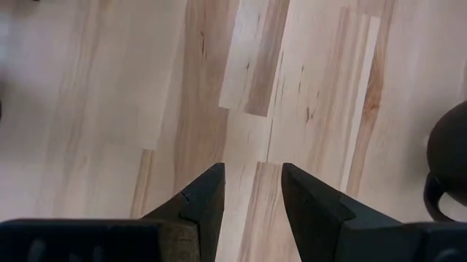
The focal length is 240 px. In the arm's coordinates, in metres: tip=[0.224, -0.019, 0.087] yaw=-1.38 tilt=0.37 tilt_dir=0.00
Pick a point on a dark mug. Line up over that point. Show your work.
Dark mug: at (446, 150)
Going straight down, the gripper lands at: (238, 156)
Gap right in the image ≈ 0.165 m
Gap up in the image ≈ 0.007 m
Image right, in the arm's axes = (cos(yaw), sin(yaw)) = (cos(-1.38), sin(-1.38)) = (0.190, -0.982)
Image up, in the arm's axes = (-sin(yaw), cos(yaw)) = (0.982, 0.190)
Move = gap right × image right + gap up × image up = 0.165 × (0.190, -0.982) + 0.007 × (0.982, 0.190) = (0.038, -0.161) m
New position = tip + move = (0.224, -0.019) + (0.038, -0.161) = (0.262, -0.180) m
Length of the move = √(0.038² + (-0.161)²) = 0.165 m
Lined up already (within 0.02 m)? 0.165 ≥ 0.02, so no
